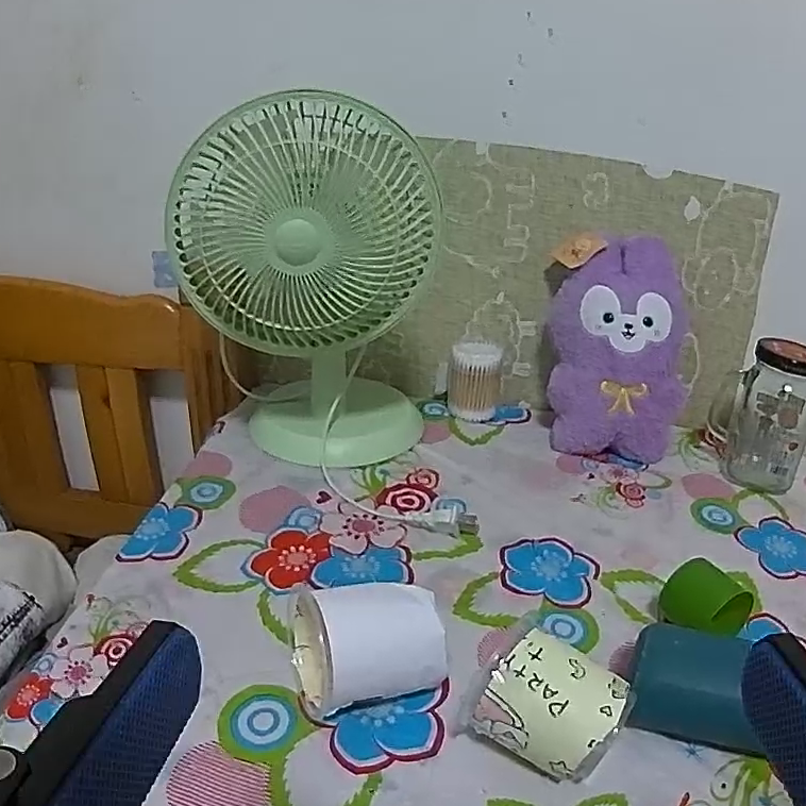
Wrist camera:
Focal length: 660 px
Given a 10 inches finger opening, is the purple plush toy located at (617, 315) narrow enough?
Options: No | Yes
Yes
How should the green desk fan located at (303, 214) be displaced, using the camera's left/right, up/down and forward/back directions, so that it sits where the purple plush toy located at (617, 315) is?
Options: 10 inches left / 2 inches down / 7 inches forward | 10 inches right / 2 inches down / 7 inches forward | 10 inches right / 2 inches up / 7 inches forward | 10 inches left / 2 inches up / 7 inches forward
10 inches right / 2 inches down / 7 inches forward
